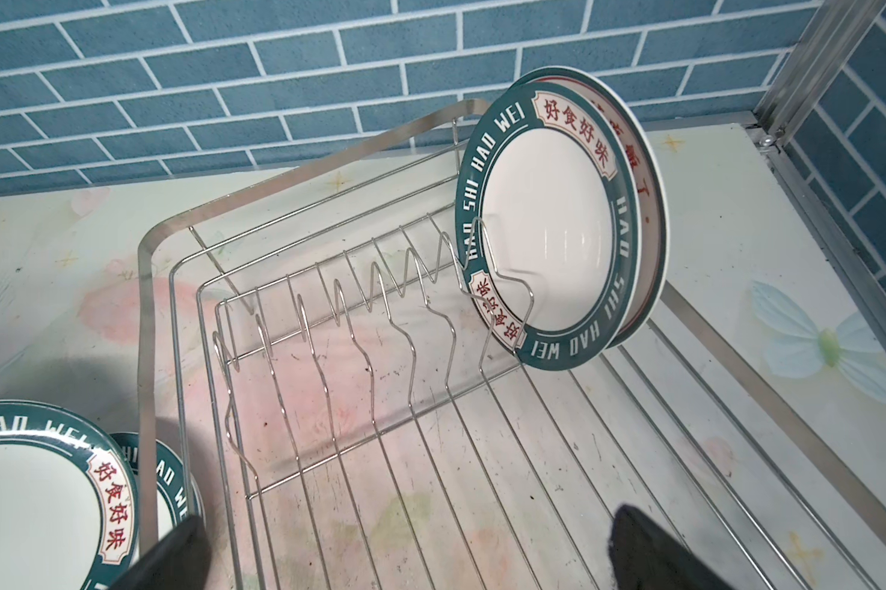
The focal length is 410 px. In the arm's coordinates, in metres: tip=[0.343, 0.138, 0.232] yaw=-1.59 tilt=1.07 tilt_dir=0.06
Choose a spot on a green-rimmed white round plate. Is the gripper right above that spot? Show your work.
Green-rimmed white round plate: pixel (545, 185)
Going straight down, the gripper lands at: (448, 573)
Offset right in the picture ≈ 0.087 m
Offset up in the picture ≈ 0.209 m
Picture right, in the arm's axes = (cos(yaw), sin(yaw)) = (cos(-1.59), sin(-1.59)) = (-0.019, -1.000)
Picture up, in the arm's axes = (-sin(yaw), cos(yaw)) = (1.000, -0.019)
Move = offset right × picture right + offset up × picture up = 0.087 × (-0.019, -1.000) + 0.209 × (1.000, -0.019) = (0.207, -0.091) m
New position = tip + move = (0.343, 0.138) + (0.207, -0.091) = (0.550, 0.047) m
Distance to move = √(0.207² + (-0.091)²) = 0.226 m
Lined up (within 0.02 m)? 0.226 ≥ 0.02, so no
